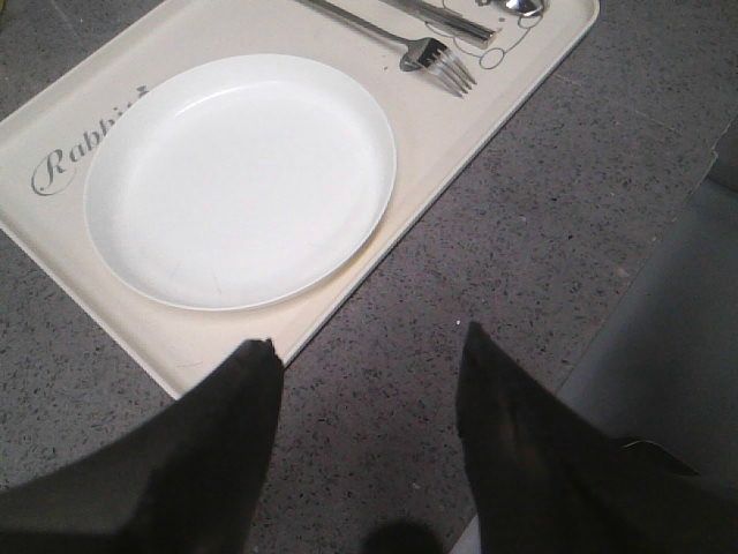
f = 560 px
the surface at [384, 31] distance to camera ... 401 mm.
measured depth of the surface at [103, 401] ... 293 mm.
camera-to-surface at [212, 182] distance ... 351 mm.
